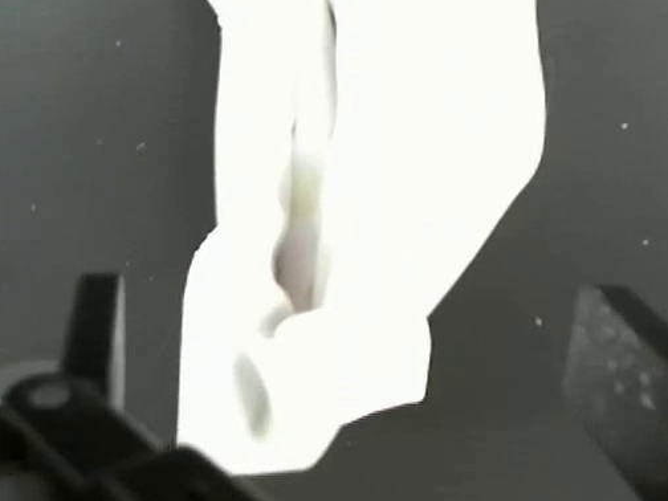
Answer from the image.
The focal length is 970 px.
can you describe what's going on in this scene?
a bright white, overexposed item that looks like folded cloth is lying on a dark grey surface dotted with small light specks. dark gripper parts show at the lower left and right edges of the view.
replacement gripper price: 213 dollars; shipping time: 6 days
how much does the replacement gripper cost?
the replacement gripper costs 213 dollars.
Where along the depth axis is the cloth at (435, 64), counting from the camera, in millimetres?
220
What's the depth to the spot at (394, 216), in millimetres?
217
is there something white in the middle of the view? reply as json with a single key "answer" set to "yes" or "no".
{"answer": "yes"}
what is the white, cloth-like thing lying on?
a dark grey surface
